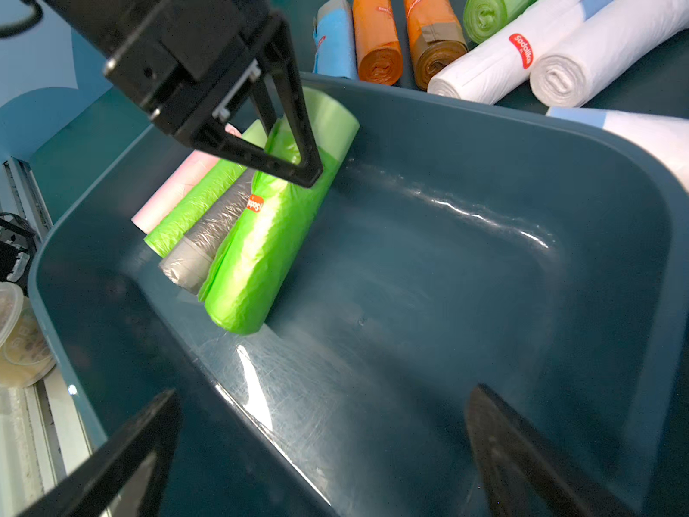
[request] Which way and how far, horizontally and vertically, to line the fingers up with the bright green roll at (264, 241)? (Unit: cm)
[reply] left: 3.3 cm, up: 1.4 cm
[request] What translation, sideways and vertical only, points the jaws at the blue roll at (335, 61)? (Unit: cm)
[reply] right: 1.8 cm, up: 11.3 cm
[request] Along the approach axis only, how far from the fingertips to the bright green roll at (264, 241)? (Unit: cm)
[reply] 9.3 cm
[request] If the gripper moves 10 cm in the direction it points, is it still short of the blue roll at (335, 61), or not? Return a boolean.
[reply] true
